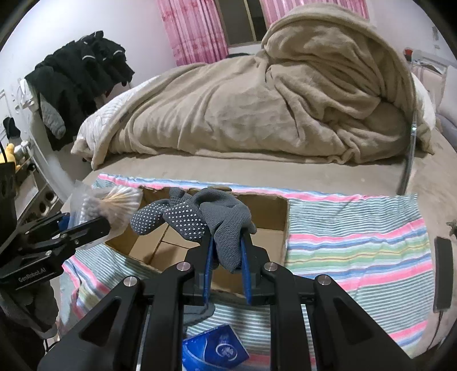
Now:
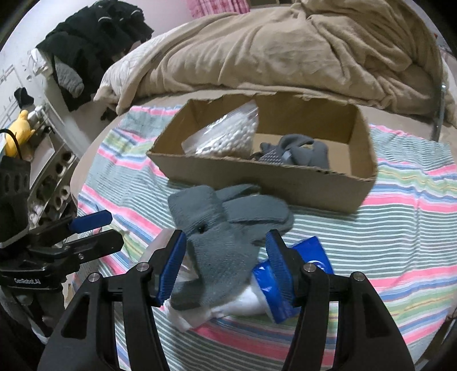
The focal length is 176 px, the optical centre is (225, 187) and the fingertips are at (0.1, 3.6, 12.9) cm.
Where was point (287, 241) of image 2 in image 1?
[206, 324]
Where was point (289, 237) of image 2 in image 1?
[209, 321]
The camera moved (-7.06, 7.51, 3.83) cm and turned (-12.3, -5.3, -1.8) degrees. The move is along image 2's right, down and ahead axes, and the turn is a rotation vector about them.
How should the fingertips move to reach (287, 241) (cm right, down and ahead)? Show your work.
Match in image 1: (206, 324)
Lens distortion: too large to triangulate
Estimated depth ~ 16.3 cm
Right of the camera ~ 6.1 cm
Down from the camera ~ 5.4 cm
Offset = (right, down, depth) - fingertips = (6.1, 5.4, 16.3) - (0.1, 3.6, 12.9) = (6.0, 1.8, 3.4) cm
Between the fingers? no
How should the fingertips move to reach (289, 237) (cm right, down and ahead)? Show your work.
Match in image 1: (209, 321)
Lens distortion: too large to triangulate
Estimated depth ~ 16.5 cm
Right of the camera ~ 6.4 cm
Down from the camera ~ 5.0 cm
Offset = (right, down, depth) - fingertips = (6.4, 5.0, 16.5) - (0.1, 3.6, 12.9) = (6.3, 1.4, 3.6) cm
Between the fingers? no
